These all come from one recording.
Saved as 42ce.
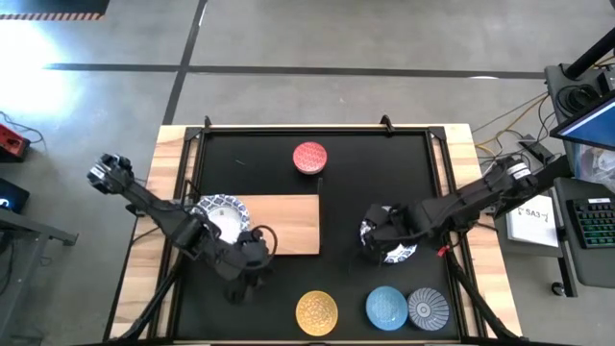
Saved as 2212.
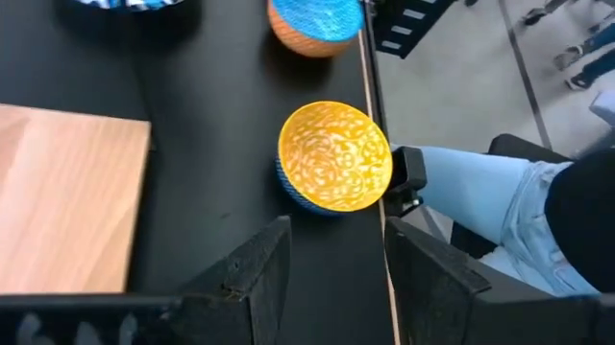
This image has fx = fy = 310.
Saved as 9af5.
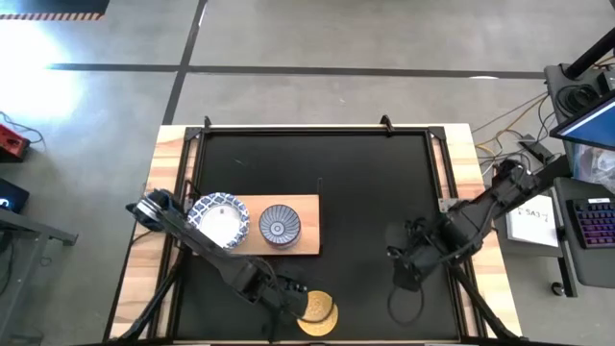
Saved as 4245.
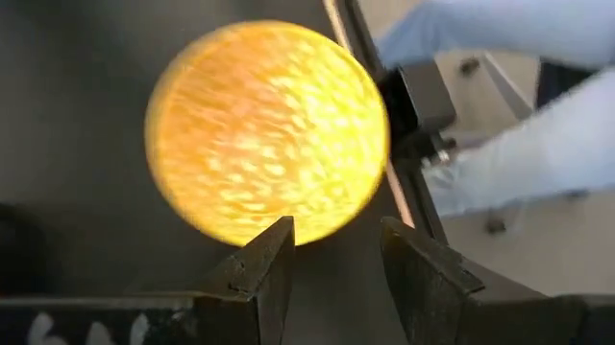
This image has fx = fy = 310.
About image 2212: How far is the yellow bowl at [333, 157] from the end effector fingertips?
0.255m.
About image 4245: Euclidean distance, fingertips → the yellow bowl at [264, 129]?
0.121m.
